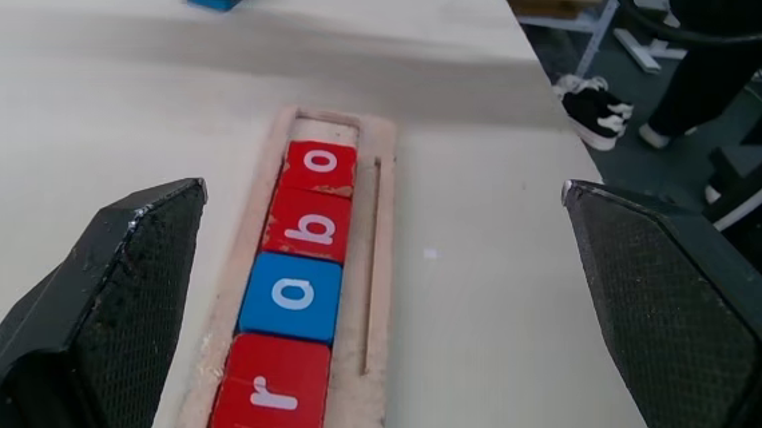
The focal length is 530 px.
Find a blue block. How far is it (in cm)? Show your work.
Position in the image: (293, 292)
Endpoints: (247, 291), (338, 303)
Apparent size = sqrt((338 - 247)^2 + (303 - 291)^2) = 92 px
True size: about 3.2 cm
Depth = focal length * true size / apparent size = 530 * 3.2 / 92 = 18.4 cm
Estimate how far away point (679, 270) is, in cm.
7.0
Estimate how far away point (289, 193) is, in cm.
21.6
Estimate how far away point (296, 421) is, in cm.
15.3
